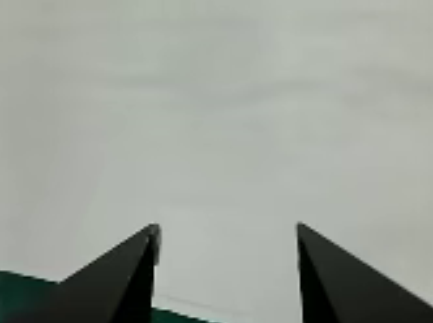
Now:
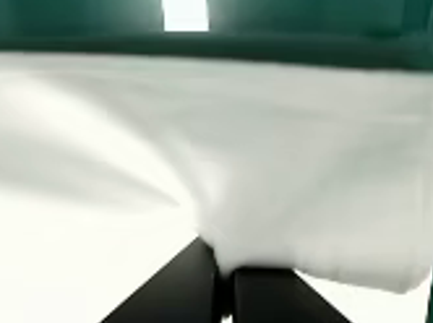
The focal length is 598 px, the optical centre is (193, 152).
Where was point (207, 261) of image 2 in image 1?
on the gripper
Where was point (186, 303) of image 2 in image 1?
on the gripper
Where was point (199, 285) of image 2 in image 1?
on the gripper
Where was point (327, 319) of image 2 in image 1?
on the gripper
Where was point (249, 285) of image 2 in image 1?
on the gripper
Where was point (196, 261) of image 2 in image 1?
on the gripper
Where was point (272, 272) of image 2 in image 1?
on the gripper
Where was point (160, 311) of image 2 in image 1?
on the gripper
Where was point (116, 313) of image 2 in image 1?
on the gripper
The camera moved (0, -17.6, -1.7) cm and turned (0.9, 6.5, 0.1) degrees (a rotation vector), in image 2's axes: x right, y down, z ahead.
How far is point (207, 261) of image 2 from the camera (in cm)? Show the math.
Same point in image 1: it moves with the camera, so can't triangulate
Estimated depth ≈ 14.0 cm
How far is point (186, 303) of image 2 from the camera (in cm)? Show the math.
Same point in image 1: it moves with the camera, so can't triangulate
Estimated depth ≈ 11.7 cm
